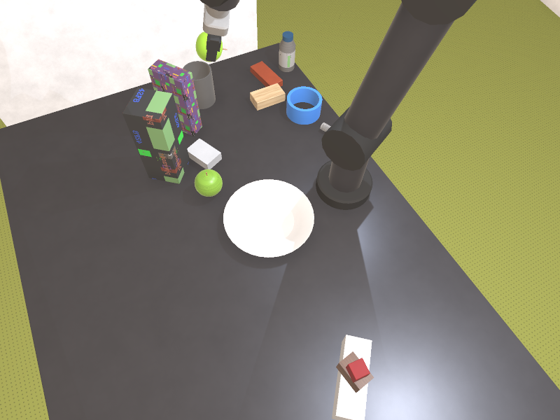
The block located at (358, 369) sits 649 mm from the camera.
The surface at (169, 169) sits 926 mm from the camera.
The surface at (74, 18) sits 1100 mm from the camera.
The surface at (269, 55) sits 1224 mm from the camera.
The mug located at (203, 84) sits 1033 mm from the camera.
